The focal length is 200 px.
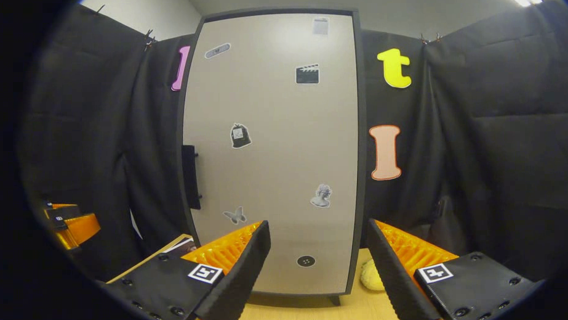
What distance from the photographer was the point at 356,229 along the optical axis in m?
0.356

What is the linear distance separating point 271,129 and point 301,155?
7.2cm

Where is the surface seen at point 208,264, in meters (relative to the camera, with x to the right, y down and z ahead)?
(-0.045, 0.066, 0.092)

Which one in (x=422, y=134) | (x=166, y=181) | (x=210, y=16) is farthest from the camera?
(x=166, y=181)

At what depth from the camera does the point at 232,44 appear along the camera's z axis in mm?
326

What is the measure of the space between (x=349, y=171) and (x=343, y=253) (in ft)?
0.680

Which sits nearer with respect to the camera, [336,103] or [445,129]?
[336,103]

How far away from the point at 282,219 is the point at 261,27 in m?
0.432

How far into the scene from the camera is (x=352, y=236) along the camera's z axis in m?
0.360

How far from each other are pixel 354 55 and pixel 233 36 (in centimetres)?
24.9

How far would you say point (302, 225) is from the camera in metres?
0.365

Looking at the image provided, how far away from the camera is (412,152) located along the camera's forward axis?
835 mm

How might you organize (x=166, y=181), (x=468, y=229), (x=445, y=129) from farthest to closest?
(x=166, y=181)
(x=445, y=129)
(x=468, y=229)

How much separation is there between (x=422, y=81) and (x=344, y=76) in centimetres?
82.7

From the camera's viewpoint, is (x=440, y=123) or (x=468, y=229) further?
(x=440, y=123)

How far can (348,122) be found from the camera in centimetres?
32.4

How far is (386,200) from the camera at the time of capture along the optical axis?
87.7 centimetres

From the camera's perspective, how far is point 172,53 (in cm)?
94.0

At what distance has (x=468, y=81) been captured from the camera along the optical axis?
0.503 m

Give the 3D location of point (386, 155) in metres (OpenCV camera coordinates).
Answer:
(0.478, -0.019, 0.840)

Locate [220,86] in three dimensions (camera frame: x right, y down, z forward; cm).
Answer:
(-12.6, -15.3, 34.0)

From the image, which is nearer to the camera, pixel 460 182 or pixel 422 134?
pixel 460 182

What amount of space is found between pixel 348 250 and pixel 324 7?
1.932 ft
